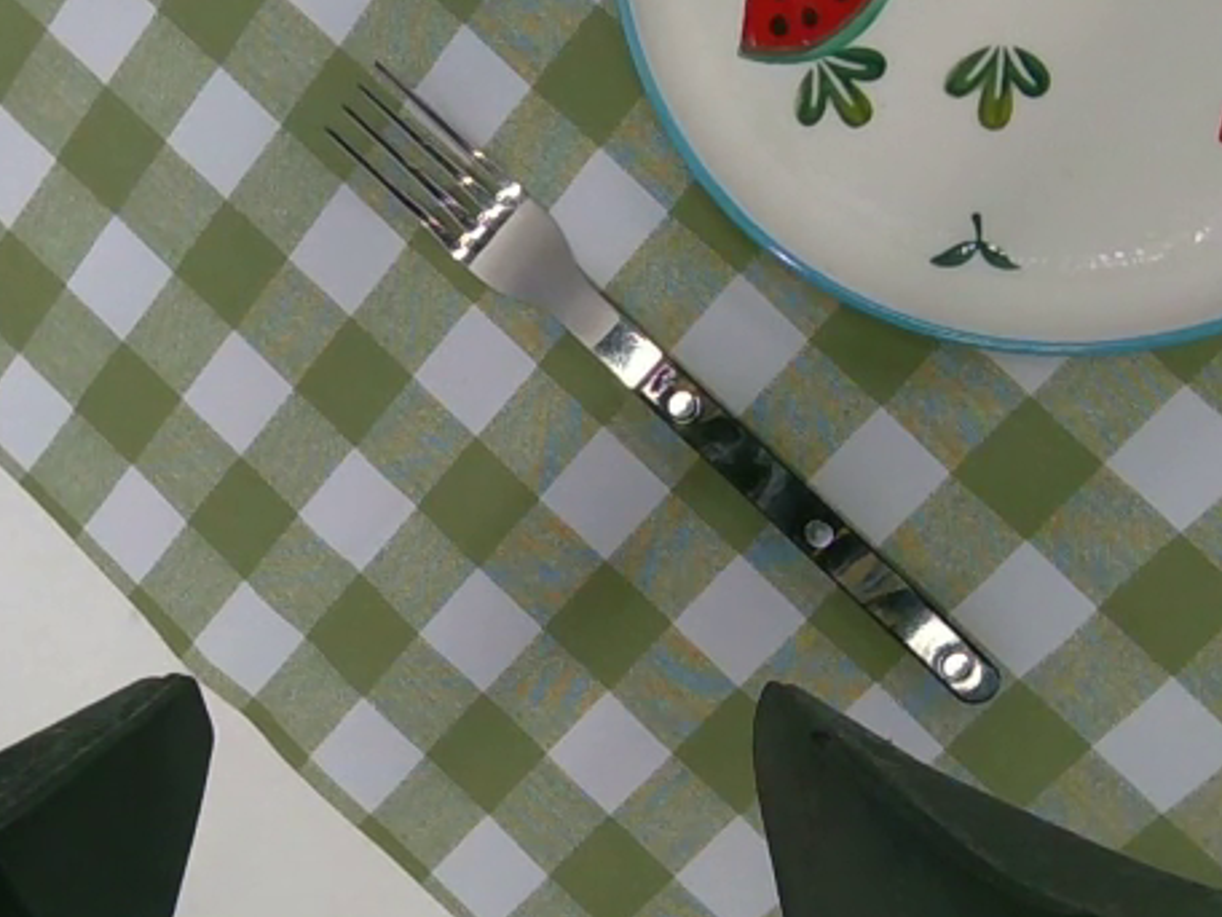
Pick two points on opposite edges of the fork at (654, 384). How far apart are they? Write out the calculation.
True span: about 22.0 cm
Edges: (360, 97), (977, 701)
Apparent span = sqrt((977 - 360)^2 + (701 - 97)^2) = 863 px
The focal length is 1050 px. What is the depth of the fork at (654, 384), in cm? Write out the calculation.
Depth = focal length * true span / apparent span = 1050 * 22.0 / 863 = 26.8 cm
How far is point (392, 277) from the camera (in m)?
0.28
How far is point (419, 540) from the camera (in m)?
0.29
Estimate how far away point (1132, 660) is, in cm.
25.3
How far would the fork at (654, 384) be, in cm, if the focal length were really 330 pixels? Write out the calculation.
Depth = focal length * true span / apparent span = 330 * 22.0 / 863 = 8.4 cm
